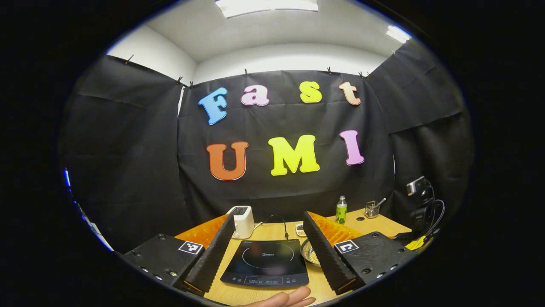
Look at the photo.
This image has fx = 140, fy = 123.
Of the point at (x=308, y=182) and the point at (x=308, y=68), which one is farther from the camera? the point at (x=308, y=68)
Give me the range from the camera to the point at (x=160, y=159). Answer in centimetres. 71.5 centimeters
The point at (x=304, y=77) or the point at (x=377, y=197): which one is farther away from the camera? the point at (x=304, y=77)
please estimate depth for the point at (x=230, y=96)
Answer in centimetres. 93.6 centimeters
What's the distance from my viewpoint to the point at (x=381, y=155) (centimetres)? 78.1 centimeters
What is the direct line distance between the point at (x=377, y=197) and the point at (x=308, y=68) (centimetres)? 154.3 centimeters
